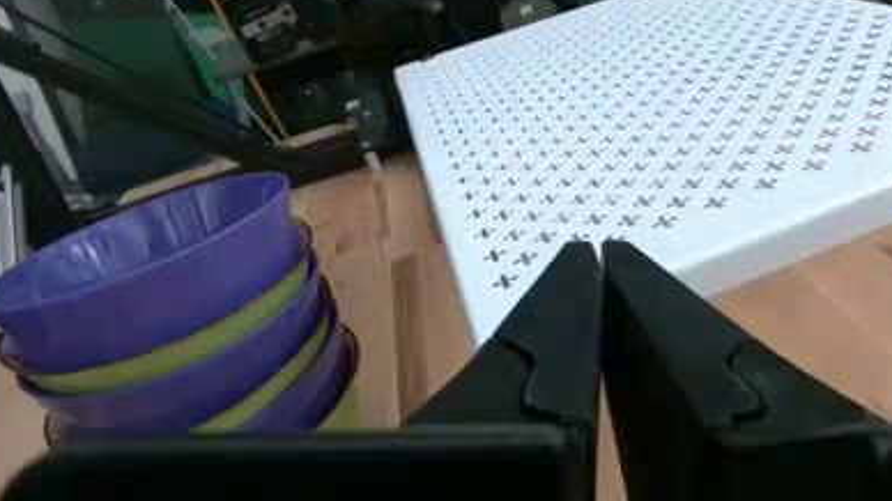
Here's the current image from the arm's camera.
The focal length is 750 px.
[INFO] left or right the top bowl at pixel (134,281): left
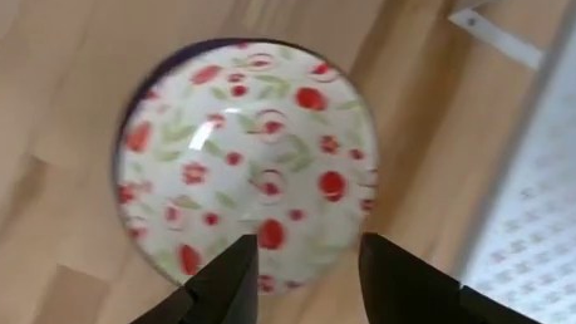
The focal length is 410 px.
[INFO] left or right the floral bowl at pixel (246,158): left
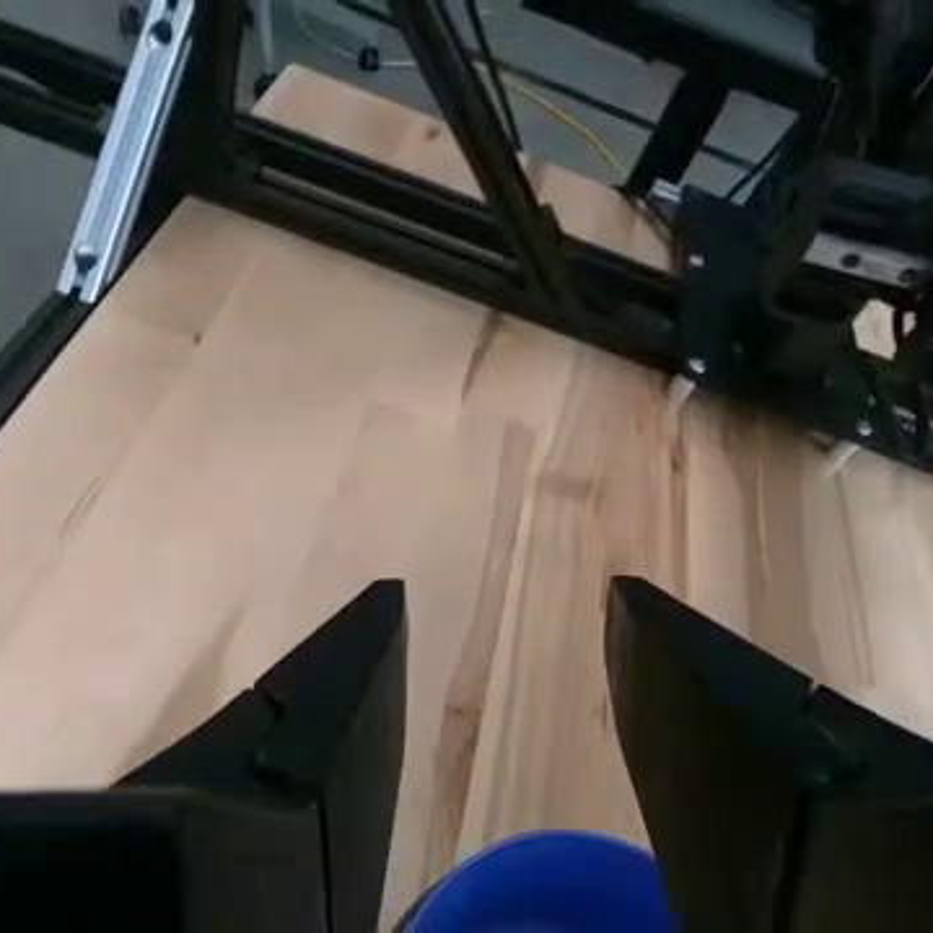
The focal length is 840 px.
[INFO] left or right the blue bowl at pixel (555,882): right
